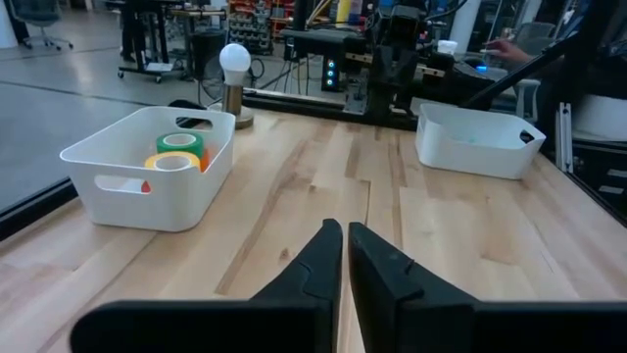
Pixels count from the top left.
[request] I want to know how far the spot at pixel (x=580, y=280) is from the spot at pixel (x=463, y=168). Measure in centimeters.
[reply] Looks like 25.0 cm.
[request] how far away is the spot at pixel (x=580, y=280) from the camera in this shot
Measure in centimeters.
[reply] The depth is 35.6 cm.
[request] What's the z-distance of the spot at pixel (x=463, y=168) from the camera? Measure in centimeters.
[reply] The camera is 56.3 cm from the spot at pixel (x=463, y=168).
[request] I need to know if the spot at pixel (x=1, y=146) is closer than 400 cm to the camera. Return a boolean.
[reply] True
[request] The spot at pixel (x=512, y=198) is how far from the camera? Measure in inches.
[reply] Approximately 19.9 in.
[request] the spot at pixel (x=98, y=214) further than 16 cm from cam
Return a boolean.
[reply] True
